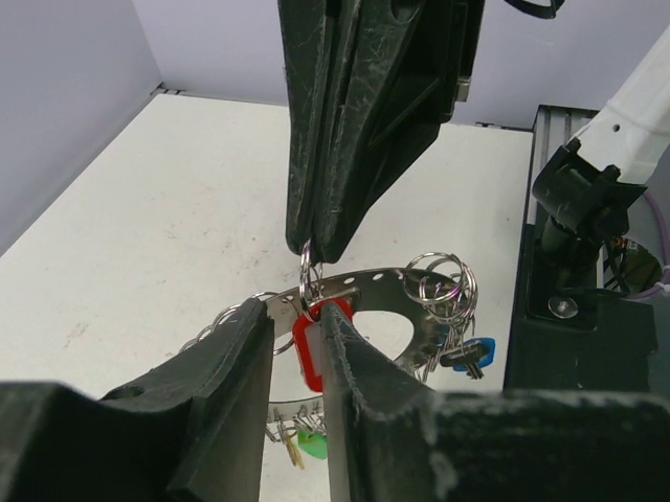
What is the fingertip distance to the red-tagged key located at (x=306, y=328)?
It's 10 millimeters.
